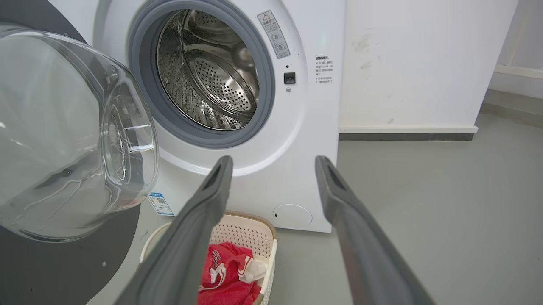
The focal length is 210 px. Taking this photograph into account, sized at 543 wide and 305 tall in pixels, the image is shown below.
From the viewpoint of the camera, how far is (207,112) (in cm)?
81.6

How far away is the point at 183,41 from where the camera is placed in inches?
30.87

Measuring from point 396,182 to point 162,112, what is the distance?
84.4 cm

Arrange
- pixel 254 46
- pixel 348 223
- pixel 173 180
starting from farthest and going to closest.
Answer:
pixel 173 180
pixel 254 46
pixel 348 223

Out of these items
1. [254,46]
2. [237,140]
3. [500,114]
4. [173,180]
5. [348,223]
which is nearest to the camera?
[348,223]

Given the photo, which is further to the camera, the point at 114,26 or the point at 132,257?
the point at 132,257

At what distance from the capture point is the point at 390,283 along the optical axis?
0.180 feet

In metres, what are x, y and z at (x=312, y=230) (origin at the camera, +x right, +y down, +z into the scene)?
(0.132, 0.244, 0.634)

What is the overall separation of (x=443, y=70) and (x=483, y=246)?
66.9 cm

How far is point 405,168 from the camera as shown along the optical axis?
86.3 centimetres

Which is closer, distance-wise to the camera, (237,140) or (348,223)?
(348,223)

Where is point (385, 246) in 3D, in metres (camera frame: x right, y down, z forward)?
(0.036, 0.030, 0.064)

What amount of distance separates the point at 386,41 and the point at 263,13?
2.276ft

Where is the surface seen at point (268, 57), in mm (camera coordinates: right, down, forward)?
(-1, -179, 405)

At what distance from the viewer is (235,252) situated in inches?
23.94

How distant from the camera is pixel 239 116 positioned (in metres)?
0.86

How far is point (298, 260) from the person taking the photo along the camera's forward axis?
0.60 m

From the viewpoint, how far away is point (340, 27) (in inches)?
13.18

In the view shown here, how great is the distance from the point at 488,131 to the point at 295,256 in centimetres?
115.9

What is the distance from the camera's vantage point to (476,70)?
80.7 centimetres

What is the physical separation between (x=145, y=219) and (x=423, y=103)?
1.26 m

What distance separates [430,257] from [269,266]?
466 mm

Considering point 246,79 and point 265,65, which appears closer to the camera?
point 265,65
